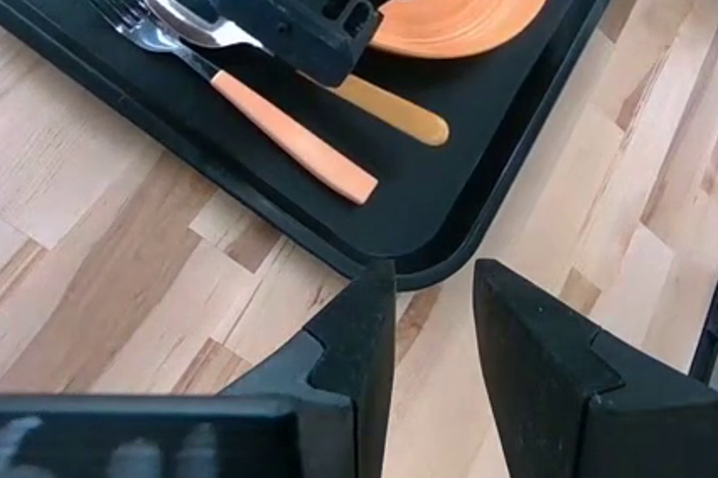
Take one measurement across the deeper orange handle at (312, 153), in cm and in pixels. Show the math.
True size ≈ 10.9 cm
Endpoints: (212, 81), (369, 195)
Size in the image = √((369 − 212)² + (195 − 81)²) = 194 px
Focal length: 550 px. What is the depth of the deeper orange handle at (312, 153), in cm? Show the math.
Depth = focal length × true size ÷ size in the image = 550 × 10.9 ÷ 194 = 30.9 cm
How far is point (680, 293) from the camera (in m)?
0.431
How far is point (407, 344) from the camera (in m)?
0.332
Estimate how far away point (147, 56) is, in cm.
30.2
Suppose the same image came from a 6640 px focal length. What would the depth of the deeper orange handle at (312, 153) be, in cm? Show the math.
Depth = focal length × true size ÷ size in the image = 6640 × 10.9 ÷ 194 = 373.1 cm
